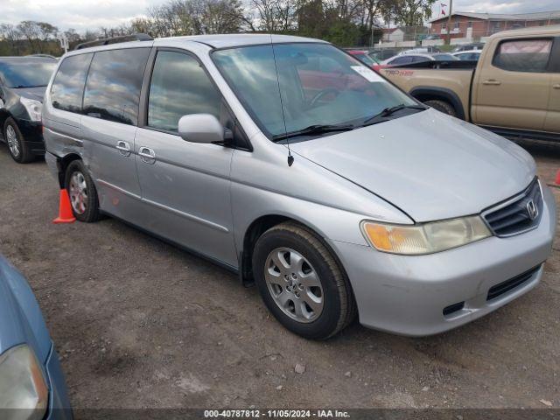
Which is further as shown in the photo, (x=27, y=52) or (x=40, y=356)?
(x=27, y=52)

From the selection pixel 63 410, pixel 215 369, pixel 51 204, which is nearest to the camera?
pixel 63 410

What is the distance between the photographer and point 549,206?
3.04m

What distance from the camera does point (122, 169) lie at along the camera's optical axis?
13.3 ft

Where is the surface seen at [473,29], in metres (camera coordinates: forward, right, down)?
(67.06, 26.84, -25.03)

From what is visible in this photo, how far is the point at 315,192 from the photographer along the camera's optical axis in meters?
2.62

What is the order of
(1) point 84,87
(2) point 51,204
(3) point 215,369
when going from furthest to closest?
(2) point 51,204 → (1) point 84,87 → (3) point 215,369

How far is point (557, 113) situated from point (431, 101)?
6.29ft

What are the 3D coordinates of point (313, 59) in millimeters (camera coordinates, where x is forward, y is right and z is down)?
(3748, 261, -1168)

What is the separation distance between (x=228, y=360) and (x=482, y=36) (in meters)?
63.2

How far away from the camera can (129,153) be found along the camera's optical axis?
3871 mm

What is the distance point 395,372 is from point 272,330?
0.81 meters

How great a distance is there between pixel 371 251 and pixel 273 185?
0.72m

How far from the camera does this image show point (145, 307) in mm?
3449

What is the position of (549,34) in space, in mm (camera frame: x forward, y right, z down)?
(6414, 3576, -2324)

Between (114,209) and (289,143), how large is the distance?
90.0 inches

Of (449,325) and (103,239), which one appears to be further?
(103,239)

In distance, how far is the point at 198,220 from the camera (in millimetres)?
3412

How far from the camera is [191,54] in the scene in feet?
11.2

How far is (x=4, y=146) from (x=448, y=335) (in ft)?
31.4

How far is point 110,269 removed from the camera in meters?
4.09

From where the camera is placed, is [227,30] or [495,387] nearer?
[495,387]

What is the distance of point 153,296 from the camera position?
3602 millimetres
